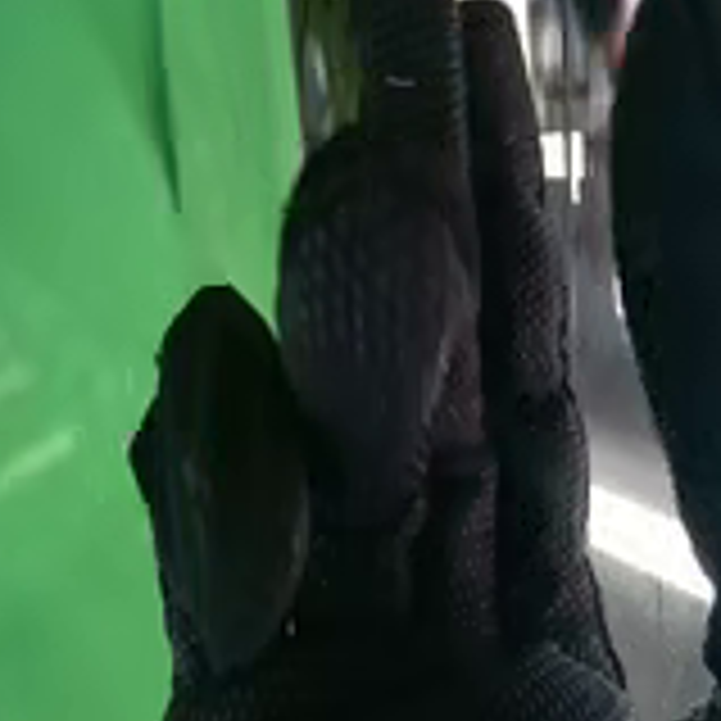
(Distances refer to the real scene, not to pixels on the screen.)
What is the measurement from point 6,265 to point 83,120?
21.3 cm

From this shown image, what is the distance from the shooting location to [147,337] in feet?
3.782

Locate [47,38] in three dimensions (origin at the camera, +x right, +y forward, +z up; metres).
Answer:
(-0.593, 0.982, 0.344)

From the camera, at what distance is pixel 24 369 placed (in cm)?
98.4

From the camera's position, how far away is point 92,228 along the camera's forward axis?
3.470 feet

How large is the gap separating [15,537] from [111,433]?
19.8cm

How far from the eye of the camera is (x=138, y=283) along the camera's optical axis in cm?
113.1

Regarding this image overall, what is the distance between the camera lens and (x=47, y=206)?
997mm

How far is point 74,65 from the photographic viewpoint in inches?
40.02

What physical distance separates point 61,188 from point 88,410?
25.5 cm

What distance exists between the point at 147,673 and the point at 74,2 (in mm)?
821

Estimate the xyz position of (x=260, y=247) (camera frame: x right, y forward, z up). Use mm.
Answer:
(-260, 1352, 168)

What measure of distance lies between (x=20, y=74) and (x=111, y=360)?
0.344 metres

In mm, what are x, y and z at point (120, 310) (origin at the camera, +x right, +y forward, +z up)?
(-512, 1106, 60)

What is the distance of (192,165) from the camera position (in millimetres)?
1206

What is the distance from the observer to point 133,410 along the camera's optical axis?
1.141m

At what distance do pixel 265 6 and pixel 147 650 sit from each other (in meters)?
0.931

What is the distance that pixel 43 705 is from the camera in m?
1.033
